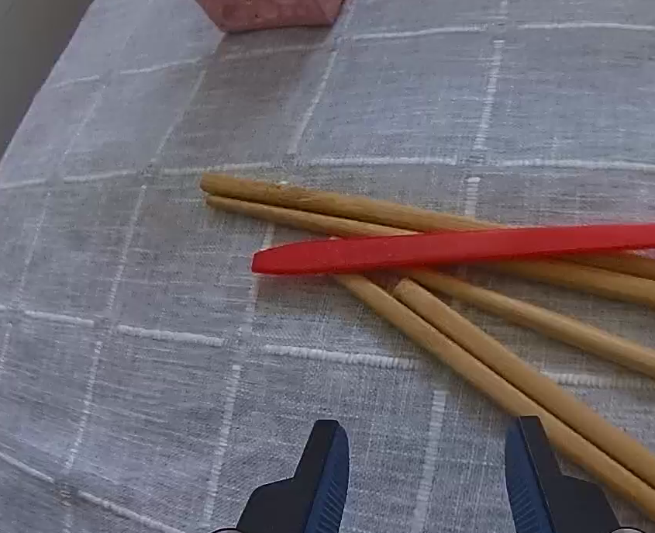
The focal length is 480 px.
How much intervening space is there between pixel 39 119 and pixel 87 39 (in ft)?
0.176

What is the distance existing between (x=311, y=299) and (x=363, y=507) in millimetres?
59

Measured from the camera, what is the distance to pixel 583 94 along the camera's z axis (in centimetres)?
14.6

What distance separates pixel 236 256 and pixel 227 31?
112 millimetres

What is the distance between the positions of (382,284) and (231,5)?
14.0cm

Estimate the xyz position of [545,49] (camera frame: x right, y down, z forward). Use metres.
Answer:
(0.068, -0.071, 0.157)

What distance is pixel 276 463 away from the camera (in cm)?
14.4

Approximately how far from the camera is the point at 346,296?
0.501ft

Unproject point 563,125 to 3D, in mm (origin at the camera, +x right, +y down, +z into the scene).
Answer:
(67, -41, 145)

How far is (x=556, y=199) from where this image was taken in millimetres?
137

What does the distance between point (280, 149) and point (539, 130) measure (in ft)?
0.278

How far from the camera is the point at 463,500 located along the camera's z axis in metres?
0.121

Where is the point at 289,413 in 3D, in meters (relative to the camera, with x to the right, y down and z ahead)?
(-0.011, 0.040, 0.148)

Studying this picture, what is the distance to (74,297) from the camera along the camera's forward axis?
200mm

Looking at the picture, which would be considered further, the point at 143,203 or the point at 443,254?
the point at 143,203

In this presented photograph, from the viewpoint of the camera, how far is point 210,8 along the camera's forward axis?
21.4 centimetres

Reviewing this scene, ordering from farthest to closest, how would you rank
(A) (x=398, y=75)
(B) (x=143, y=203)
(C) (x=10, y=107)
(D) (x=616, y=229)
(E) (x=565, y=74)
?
(C) (x=10, y=107), (B) (x=143, y=203), (A) (x=398, y=75), (E) (x=565, y=74), (D) (x=616, y=229)

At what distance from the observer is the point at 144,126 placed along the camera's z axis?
219 millimetres

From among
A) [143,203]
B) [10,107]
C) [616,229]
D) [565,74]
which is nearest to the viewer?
[616,229]

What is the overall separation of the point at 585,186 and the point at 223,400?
0.119 m

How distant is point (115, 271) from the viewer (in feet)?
0.638

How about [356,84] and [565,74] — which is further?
[356,84]

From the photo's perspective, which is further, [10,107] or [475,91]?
[10,107]
